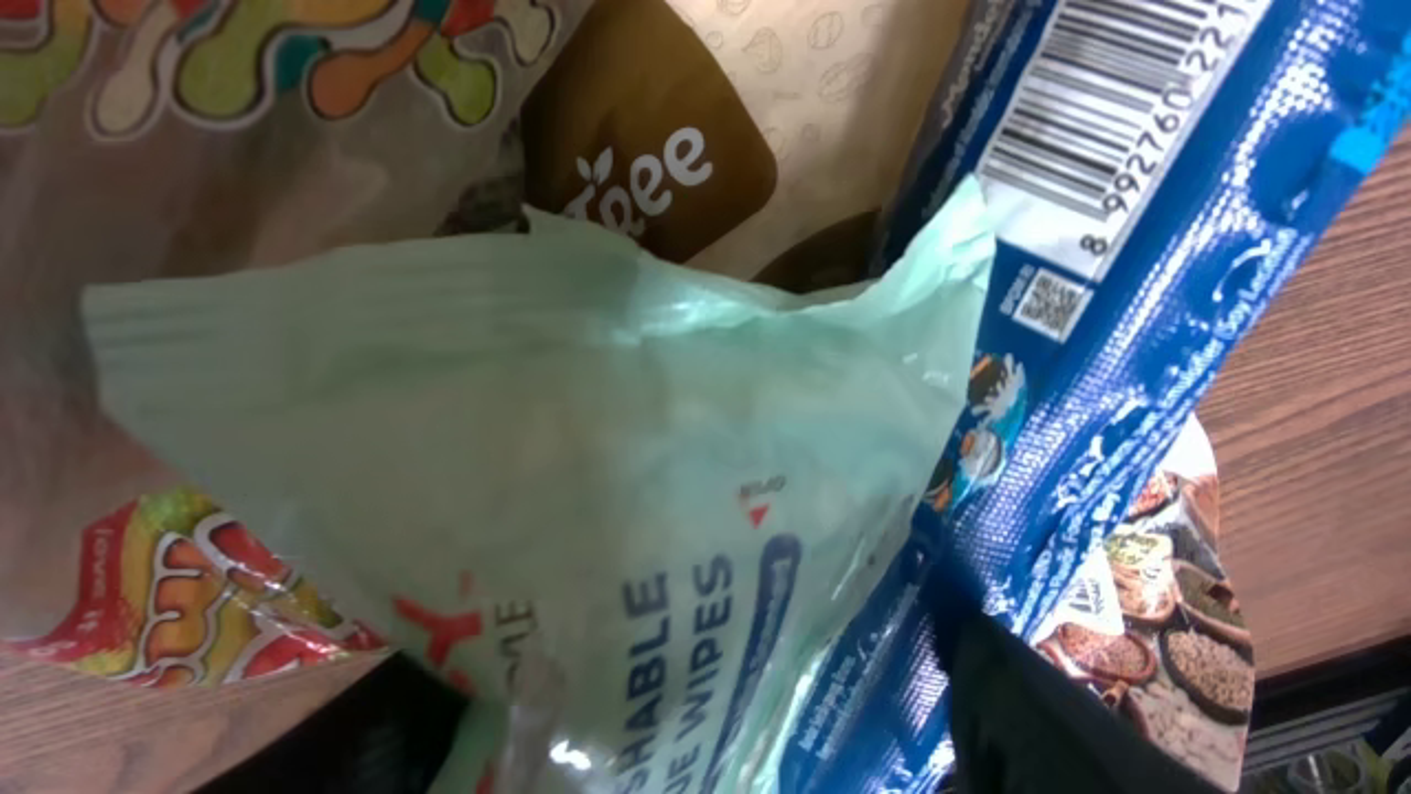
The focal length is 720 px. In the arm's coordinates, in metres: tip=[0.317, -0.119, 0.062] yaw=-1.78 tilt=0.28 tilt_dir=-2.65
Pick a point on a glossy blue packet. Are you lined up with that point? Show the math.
Glossy blue packet: pixel (1173, 129)
Going straight down, the gripper lands at: (702, 653)
Gap right in the picture: about 0.049 m
Gap up in the picture: about 0.065 m
Picture right, in the arm's axes = (cos(yaw), sin(yaw)) = (cos(-1.78), sin(-1.78)) = (-0.208, -0.978)
Picture up, in the arm's axes = (-sin(yaw), cos(yaw)) = (0.978, -0.208)
Move = gap right * picture right + gap up * picture up = 0.049 * (-0.208, -0.978) + 0.065 * (0.978, -0.208) = (0.053, -0.061) m
New position = tip + move = (0.317, -0.119) + (0.053, -0.061) = (0.370, -0.180) m
Length of the move = sqrt(0.053^2 + (-0.061)^2) = 0.081 m
Lined up (within 0.02 m)? 0.081 >= 0.02, so no
